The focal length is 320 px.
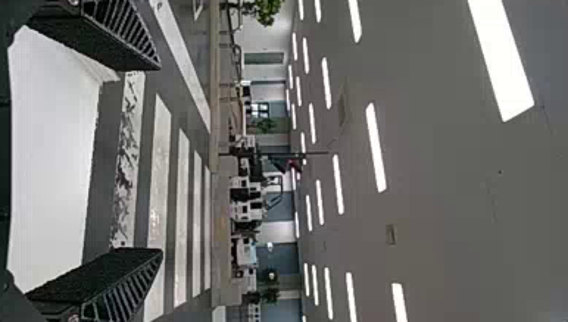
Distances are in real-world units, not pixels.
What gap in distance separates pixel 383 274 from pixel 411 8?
3381 mm

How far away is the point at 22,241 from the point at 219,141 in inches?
274.66

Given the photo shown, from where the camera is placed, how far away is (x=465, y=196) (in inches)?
101.56

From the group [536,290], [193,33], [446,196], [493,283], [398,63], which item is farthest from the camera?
[193,33]

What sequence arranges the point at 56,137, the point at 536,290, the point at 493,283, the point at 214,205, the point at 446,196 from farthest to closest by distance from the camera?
the point at 214,205 → the point at 446,196 → the point at 493,283 → the point at 536,290 → the point at 56,137

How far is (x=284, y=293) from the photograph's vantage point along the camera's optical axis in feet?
46.42

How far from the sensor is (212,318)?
6.09 m

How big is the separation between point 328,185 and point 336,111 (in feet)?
6.46

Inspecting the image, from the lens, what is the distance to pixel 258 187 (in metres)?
10.38

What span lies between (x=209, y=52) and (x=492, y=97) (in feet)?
20.48

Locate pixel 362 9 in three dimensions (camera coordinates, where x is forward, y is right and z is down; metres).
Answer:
(4.950, 1.224, -2.363)

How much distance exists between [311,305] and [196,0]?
10.24 metres

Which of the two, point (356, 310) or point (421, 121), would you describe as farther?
point (356, 310)

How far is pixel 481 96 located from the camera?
232.1 cm

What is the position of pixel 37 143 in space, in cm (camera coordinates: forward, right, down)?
(48.2, -38.0, -2.7)

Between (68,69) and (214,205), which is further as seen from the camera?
(214,205)

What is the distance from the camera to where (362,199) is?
530.1cm

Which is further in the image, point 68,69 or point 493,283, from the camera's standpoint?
point 493,283

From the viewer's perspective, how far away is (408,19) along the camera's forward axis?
3.46 m

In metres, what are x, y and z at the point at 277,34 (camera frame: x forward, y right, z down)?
(12.687, -0.269, -5.058)

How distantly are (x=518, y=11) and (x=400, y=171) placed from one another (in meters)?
2.13

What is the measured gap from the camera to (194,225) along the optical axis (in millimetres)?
4968

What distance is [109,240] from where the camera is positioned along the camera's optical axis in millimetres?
2226
